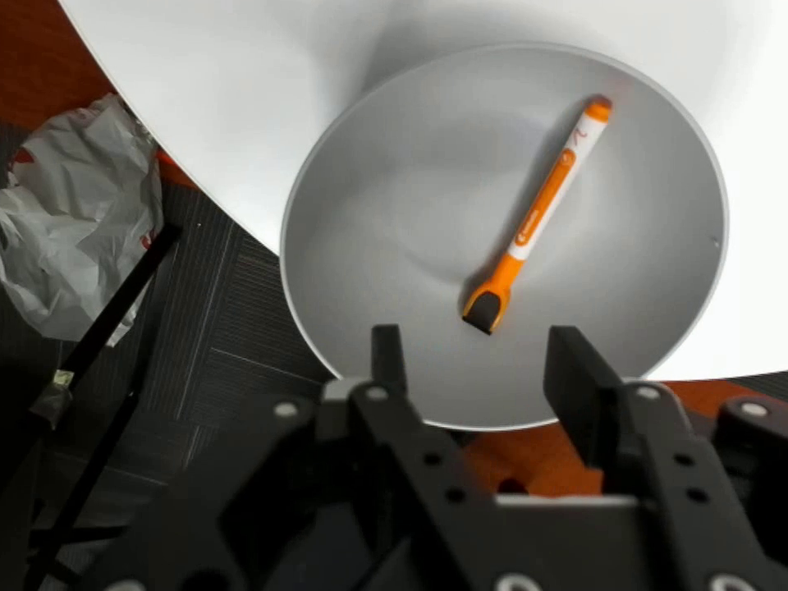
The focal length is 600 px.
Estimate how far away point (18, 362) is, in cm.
137.8
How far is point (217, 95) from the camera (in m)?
0.27
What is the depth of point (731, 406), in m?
0.12
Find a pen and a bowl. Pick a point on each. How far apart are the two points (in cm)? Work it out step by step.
Pen: pixel (541, 211), depth ≈ 27.8 cm
Bowl: pixel (375, 204), depth ≈ 28.7 cm
Difference in the image plane ≈ 7.7 cm
Depth difference = 28.7 - 27.8 = 0.9 cm
Total distance = √(difference in the image plane² + depth difference²) = √(7.7² + 0.9²) = 7.8 cm
